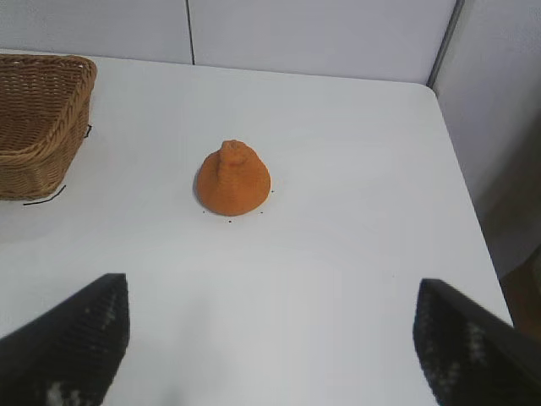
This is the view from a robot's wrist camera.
| the spot at (x=303, y=145) camera depth (cm) | 56.8 |
| camera depth of the spot at (x=57, y=330) (cm) | 8.6 |
| the spot at (x=359, y=212) or the spot at (x=257, y=70) nearer camera | spot at (x=359, y=212) |
